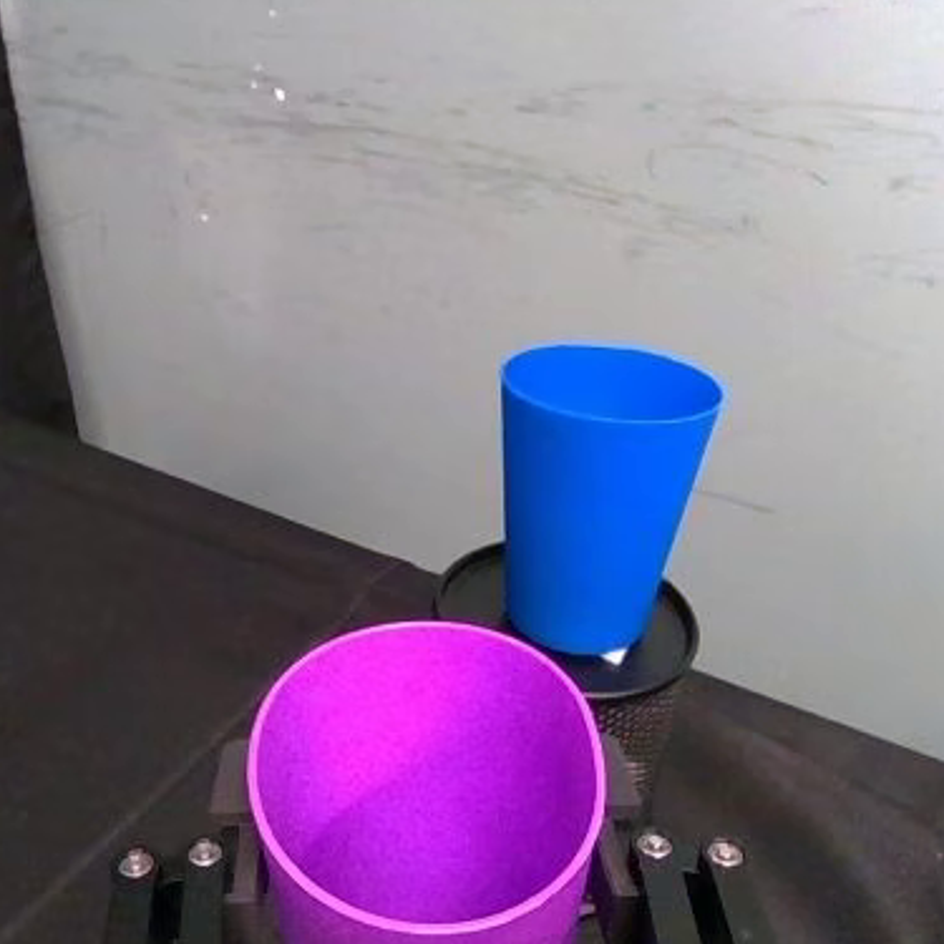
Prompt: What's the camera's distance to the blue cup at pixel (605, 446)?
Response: 10.4 inches

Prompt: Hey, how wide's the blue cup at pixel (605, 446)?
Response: 2.0 inches

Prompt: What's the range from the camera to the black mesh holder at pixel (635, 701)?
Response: 11.4 inches

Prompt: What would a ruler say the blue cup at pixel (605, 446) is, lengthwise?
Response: 3.8 inches

